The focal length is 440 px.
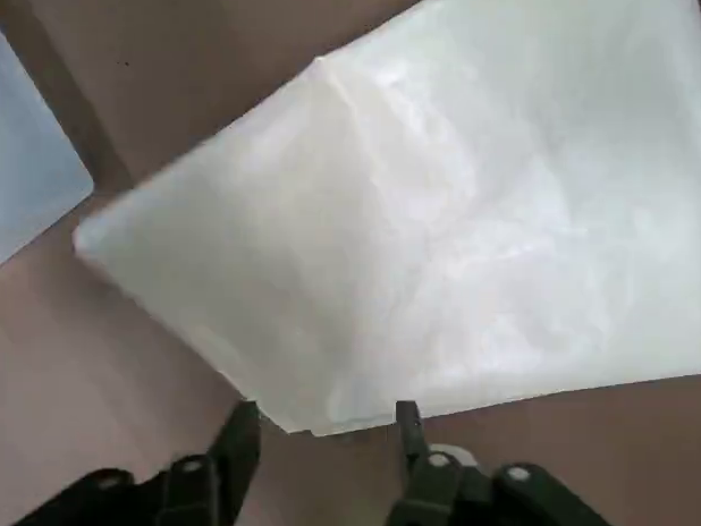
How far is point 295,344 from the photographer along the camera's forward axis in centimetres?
36.5

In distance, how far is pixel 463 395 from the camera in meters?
0.32

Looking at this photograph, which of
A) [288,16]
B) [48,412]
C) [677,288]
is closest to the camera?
[677,288]

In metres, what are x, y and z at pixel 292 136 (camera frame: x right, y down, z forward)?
(-0.039, -0.085, 0.295)

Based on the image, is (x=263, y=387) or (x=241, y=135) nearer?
(x=241, y=135)

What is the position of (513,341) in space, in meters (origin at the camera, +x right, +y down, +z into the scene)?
(0.108, 0.052, 0.290)

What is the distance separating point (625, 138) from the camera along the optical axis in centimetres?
22.6

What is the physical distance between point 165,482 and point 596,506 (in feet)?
1.11

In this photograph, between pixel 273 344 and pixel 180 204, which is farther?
pixel 273 344

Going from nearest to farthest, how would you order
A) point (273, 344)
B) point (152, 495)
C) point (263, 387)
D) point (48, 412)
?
point (152, 495) < point (273, 344) < point (263, 387) < point (48, 412)

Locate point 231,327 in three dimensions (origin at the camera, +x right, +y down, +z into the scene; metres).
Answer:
(-0.104, 0.056, 0.386)

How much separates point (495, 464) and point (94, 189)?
413 millimetres

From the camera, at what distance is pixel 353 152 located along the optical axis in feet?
0.93

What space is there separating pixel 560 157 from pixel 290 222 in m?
0.18

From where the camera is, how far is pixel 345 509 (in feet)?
1.41

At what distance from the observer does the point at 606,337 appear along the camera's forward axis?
26.5 cm

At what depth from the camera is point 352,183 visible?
291 mm

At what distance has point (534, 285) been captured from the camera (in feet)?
0.89

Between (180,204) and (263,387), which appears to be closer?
(180,204)

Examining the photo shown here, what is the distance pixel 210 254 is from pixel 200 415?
0.20 metres

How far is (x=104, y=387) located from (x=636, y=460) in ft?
1.72

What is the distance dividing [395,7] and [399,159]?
0.279ft

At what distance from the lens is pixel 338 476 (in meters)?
0.41
